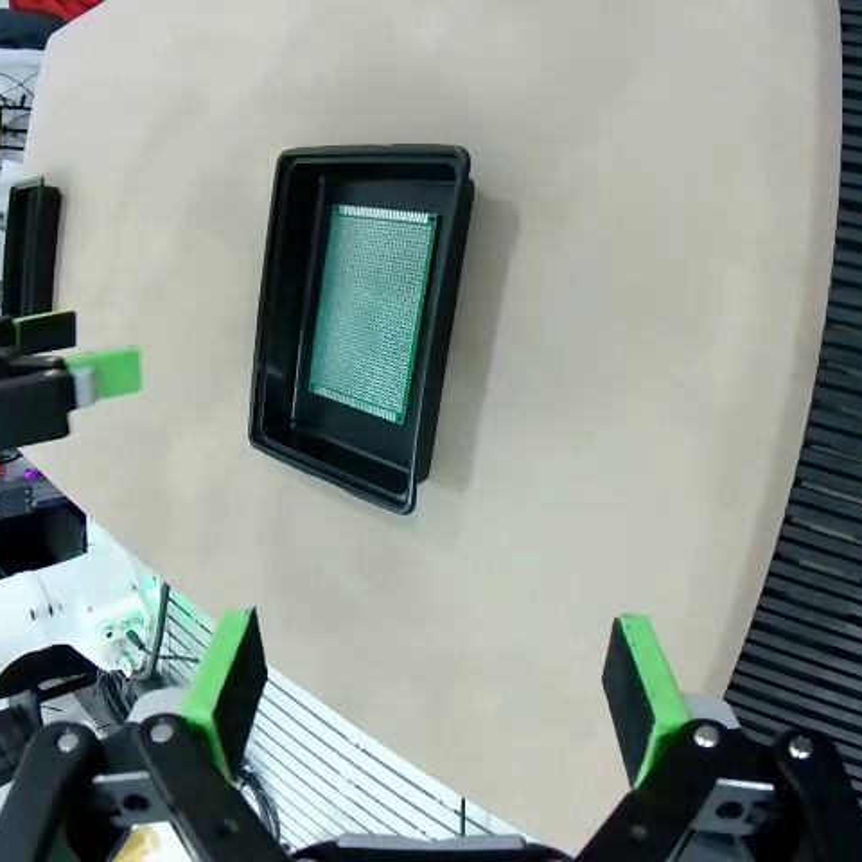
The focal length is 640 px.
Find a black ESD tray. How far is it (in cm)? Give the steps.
Pixel: (372, 457)
Edge pixels: (332, 481), (380, 145)
Apparent size = √((380 − 332)² + (481 − 145)²) = 339 px
Actual size ≈ 19.1 cm
Depth = focal length × actual size ÷ apparent size = 640 × 19.1 ÷ 339 = 36.1 cm
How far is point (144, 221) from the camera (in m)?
0.513
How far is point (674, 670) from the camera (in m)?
0.288
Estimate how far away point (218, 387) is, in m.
0.472
